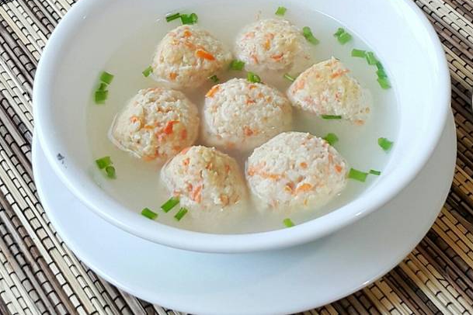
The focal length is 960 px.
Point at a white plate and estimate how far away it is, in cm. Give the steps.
Position in the image: (253, 271)
Opposite edges: (82, 258), (427, 230)
Apparent span = √((427 - 82)² + (258 - 230)²) = 346 px
Real span ≈ 14.1 cm
Depth = focal length · real span / apparent span = 960 · 14.1 / 346 = 39.1 cm
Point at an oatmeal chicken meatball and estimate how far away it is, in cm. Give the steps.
Position in the image: (295, 172)
Opposite edges: (245, 177), (346, 167)
Apparent span = √((346 - 245)² + (177 - 167)²) = 101 px
Real span ≈ 4.3 cm
Depth = focal length · real span / apparent span = 960 · 4.3 / 101 = 40.9 cm
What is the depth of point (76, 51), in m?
0.429
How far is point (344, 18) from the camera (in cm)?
47.9
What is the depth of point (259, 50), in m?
0.460
